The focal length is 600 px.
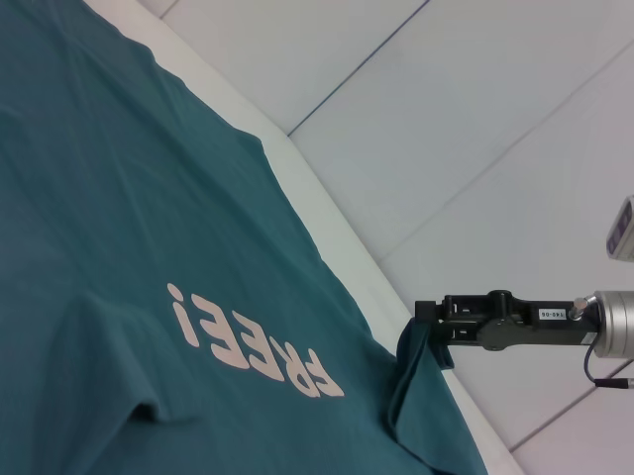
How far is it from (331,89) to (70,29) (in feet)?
2.407

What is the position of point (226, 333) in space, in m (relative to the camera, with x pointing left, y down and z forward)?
(0.052, 0.056, 0.369)

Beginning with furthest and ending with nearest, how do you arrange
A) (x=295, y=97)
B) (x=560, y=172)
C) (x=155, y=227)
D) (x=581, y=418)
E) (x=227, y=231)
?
(x=295, y=97), (x=560, y=172), (x=581, y=418), (x=227, y=231), (x=155, y=227)

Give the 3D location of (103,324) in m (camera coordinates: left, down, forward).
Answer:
(0.085, 0.034, 0.249)

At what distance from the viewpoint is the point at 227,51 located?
1072 mm

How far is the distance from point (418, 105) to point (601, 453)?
64.8 cm

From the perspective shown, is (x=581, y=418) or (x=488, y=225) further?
(x=488, y=225)

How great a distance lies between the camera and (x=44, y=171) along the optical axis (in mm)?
327

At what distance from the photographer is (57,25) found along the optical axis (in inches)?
20.55

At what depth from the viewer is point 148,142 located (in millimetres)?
504

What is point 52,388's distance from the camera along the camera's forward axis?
215mm

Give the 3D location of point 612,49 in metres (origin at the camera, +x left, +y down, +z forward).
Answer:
(-0.474, -0.303, 0.957)

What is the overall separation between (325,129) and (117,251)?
935 mm

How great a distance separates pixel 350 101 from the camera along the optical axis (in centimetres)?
120.7

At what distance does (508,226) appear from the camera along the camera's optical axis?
96.3 cm

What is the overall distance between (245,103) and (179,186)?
2.127 ft

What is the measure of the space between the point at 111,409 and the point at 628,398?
0.770 m

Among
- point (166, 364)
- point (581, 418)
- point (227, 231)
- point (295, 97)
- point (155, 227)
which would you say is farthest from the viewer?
point (295, 97)

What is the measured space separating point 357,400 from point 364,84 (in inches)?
33.46

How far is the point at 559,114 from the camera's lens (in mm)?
974

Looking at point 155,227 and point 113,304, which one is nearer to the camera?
point 113,304

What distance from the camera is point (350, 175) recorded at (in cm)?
115.7

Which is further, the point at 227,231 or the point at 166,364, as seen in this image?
the point at 227,231
